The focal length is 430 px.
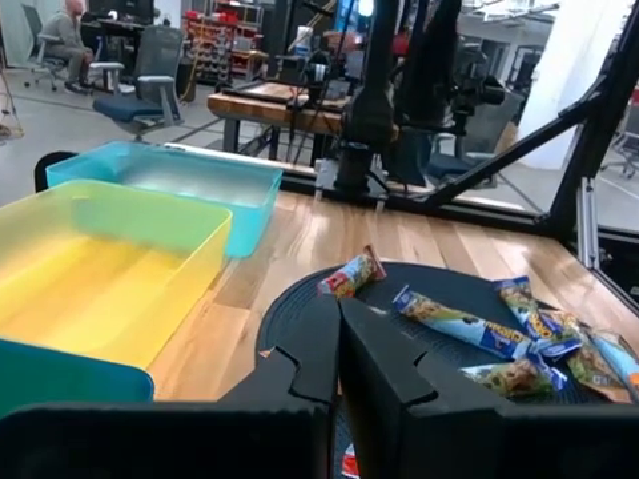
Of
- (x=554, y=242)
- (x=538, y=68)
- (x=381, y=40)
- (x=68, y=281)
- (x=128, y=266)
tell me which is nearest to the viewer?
(x=68, y=281)

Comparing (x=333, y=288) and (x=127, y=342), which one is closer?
(x=127, y=342)

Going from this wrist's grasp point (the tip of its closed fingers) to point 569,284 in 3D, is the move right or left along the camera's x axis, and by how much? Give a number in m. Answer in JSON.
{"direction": "right", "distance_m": 0.331}

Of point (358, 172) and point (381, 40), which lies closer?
point (381, 40)

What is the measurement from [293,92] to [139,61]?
1.894m

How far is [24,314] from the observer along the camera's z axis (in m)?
0.345

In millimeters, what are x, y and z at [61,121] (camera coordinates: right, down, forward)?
(-2537, -1160, 4138)

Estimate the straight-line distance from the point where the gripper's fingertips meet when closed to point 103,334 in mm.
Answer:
297

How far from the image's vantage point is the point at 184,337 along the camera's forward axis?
355 millimetres

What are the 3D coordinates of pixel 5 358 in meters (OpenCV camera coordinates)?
(-0.172, 0.065, 0.228)

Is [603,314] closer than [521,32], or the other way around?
[603,314]

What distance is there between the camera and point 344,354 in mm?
87

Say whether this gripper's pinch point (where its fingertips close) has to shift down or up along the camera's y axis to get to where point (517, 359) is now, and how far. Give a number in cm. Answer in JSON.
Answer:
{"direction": "down", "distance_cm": 8.5}

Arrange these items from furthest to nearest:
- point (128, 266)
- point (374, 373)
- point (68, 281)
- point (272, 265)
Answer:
point (272, 265), point (128, 266), point (68, 281), point (374, 373)

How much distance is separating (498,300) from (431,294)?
7.9cm

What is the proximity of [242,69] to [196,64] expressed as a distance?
48.8cm

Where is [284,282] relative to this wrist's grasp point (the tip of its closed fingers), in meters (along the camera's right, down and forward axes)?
(-0.045, 0.027, 0.360)

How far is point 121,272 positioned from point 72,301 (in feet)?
0.211

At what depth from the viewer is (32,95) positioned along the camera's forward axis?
482.6 centimetres

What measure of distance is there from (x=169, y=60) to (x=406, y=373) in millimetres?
3806

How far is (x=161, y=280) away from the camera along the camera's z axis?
0.429 m

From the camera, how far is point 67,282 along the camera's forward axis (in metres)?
0.397

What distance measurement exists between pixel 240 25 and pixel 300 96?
2.932 metres

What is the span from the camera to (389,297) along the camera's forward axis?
1.531 feet

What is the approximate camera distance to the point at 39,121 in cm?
403.5

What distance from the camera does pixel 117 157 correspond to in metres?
0.625

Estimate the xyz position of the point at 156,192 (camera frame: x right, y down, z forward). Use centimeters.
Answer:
(-17.6, -5.1, 45.9)
